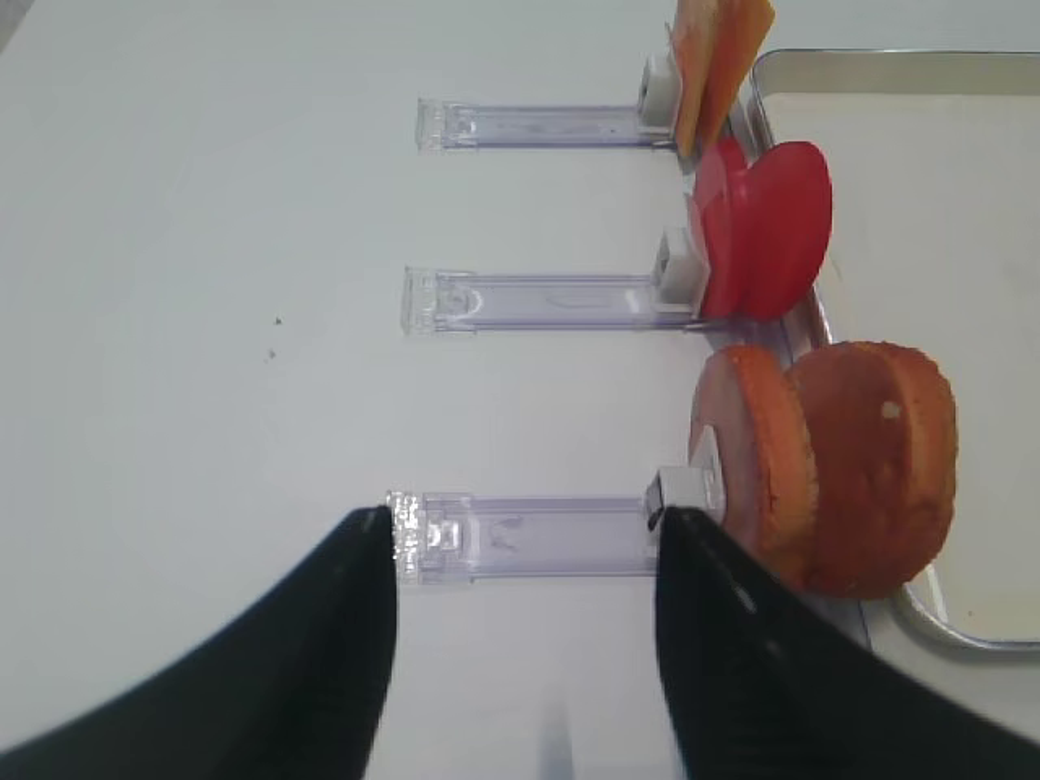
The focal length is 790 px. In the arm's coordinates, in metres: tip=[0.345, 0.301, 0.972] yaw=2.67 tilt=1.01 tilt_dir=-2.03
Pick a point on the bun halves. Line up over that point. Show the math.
Bun halves: pixel (829, 463)
Going straight down, the gripper lands at: (533, 771)
Gap right in the picture ≈ 0.109 m
Gap up in the picture ≈ 0.089 m
Picture right, in the arm's axes = (cos(yaw), sin(yaw)) = (cos(2.67), sin(2.67)) = (-0.891, 0.454)
Picture up, in the arm's axes = (-sin(yaw), cos(yaw)) = (-0.454, -0.891)
Move = gap right × picture right + gap up × picture up = 0.109 × (-0.891, 0.454) + 0.089 × (-0.454, -0.891) = (-0.138, -0.030) m
Target = tip + move = (0.345, 0.301) + (-0.138, -0.030) = (0.207, 0.271) m
Length of the move = √((-0.138)² + (-0.030)²) = 0.141 m
Lined up before moving (within 0.02 m)? 0.141 ≥ 0.02, so no
